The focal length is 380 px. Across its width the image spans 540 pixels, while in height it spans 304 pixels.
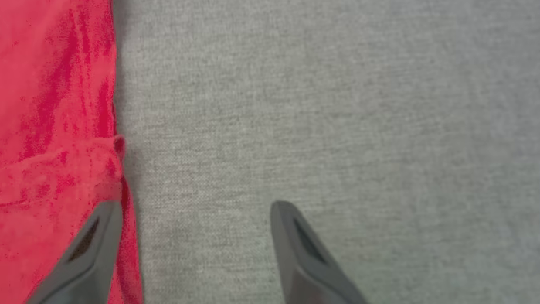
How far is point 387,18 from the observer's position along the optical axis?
6.84 inches

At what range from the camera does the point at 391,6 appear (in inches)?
6.94

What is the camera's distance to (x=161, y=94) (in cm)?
15.3

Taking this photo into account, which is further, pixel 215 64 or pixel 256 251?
pixel 215 64

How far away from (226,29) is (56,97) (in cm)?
7.8

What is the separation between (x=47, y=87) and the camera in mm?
147

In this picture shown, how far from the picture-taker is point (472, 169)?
14.8 cm

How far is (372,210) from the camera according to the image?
14.0cm

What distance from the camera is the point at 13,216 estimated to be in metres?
0.124

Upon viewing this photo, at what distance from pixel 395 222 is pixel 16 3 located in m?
0.198

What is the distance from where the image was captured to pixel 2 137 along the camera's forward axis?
0.456 feet

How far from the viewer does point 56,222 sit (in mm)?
123

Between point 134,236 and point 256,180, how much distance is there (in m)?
0.049

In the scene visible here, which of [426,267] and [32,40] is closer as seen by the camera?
[426,267]

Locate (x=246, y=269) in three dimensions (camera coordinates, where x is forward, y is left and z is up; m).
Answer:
(0.130, 0.008, -0.041)

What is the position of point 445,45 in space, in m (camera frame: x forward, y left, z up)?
(0.169, -0.068, 0.042)

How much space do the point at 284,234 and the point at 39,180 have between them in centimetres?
9.5

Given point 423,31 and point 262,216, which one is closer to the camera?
point 262,216

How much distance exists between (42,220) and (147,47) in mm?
86

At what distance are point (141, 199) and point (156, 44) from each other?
0.070 metres

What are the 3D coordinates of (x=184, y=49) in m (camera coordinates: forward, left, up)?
(0.162, 0.037, 0.044)
